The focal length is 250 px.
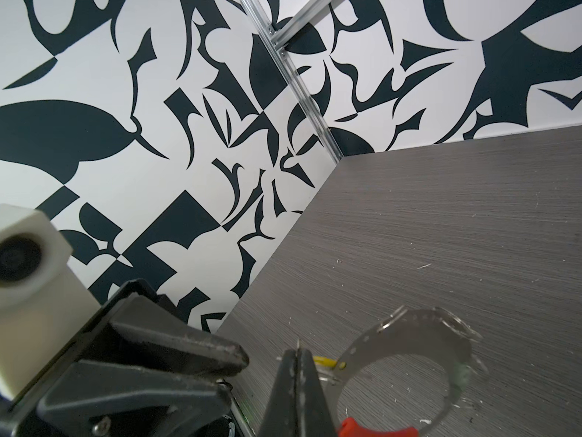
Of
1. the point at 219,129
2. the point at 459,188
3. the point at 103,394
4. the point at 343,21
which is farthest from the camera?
the point at 219,129

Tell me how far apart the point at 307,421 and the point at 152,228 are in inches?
26.49

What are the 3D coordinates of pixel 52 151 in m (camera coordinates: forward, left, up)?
(0.518, 0.487, 0.129)

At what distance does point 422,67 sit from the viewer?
56.1cm

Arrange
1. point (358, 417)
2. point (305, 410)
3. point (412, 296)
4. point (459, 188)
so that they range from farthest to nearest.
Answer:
point (459, 188) → point (412, 296) → point (358, 417) → point (305, 410)

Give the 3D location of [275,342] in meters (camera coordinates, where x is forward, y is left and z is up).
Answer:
(0.519, 0.032, -0.245)

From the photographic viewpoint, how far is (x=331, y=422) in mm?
61

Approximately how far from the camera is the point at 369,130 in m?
0.780

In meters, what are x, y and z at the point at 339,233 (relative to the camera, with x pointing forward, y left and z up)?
(0.628, -0.123, -0.037)

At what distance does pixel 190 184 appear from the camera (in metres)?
0.677

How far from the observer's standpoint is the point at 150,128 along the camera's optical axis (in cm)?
61.4

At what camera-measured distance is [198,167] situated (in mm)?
686

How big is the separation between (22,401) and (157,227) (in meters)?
0.571

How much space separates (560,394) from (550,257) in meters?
0.162

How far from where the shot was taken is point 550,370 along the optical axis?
0.857ft

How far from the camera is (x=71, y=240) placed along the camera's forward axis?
1.794 feet

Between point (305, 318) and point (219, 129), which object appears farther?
point (219, 129)

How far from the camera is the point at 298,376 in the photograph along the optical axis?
0.077 metres

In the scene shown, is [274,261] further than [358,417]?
Yes

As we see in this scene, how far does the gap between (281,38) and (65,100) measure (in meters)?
0.547

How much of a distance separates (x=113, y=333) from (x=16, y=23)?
66.9cm

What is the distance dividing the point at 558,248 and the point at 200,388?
0.461m
